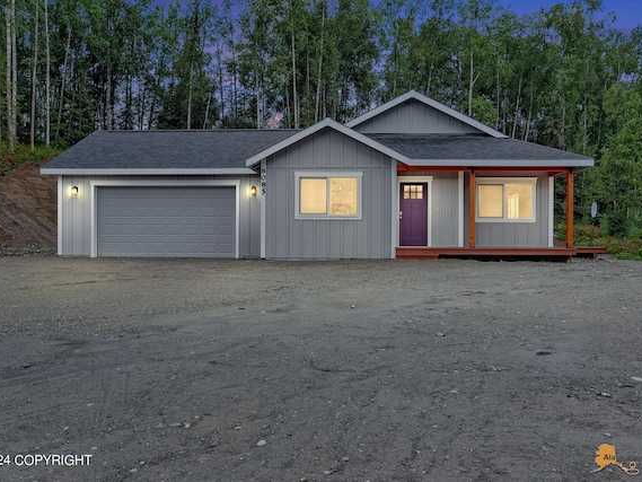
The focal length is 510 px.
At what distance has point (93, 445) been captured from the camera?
2.50m

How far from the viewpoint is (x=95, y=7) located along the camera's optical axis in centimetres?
2903

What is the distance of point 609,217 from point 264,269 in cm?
1482

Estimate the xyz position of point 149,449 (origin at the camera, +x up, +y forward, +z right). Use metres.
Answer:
(-1.00, 2.44, -0.82)

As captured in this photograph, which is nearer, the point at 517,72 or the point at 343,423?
the point at 343,423

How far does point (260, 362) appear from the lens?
3.84 m

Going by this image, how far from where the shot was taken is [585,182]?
2850 centimetres

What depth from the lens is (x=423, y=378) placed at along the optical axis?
3452 mm

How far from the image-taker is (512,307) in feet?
20.1

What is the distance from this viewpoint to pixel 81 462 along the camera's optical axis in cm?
235

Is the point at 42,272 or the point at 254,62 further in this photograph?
the point at 254,62

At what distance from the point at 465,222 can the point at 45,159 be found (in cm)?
1936

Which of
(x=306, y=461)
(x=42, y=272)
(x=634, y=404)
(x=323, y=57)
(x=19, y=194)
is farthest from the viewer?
(x=323, y=57)

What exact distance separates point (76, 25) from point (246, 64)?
33.2 ft

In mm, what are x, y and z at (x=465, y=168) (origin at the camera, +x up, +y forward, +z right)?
(1872, 13079, 3748)

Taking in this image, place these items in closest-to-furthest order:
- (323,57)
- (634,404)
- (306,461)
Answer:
1. (306,461)
2. (634,404)
3. (323,57)

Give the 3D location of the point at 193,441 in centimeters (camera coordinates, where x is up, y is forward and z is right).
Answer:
(-100, 253, -63)

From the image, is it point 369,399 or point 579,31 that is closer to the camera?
point 369,399

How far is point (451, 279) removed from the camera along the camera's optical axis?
904 cm

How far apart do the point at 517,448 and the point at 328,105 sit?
103 feet

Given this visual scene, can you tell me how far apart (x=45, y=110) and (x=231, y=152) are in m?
17.7

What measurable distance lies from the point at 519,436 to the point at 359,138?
1062 cm

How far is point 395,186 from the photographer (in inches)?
500
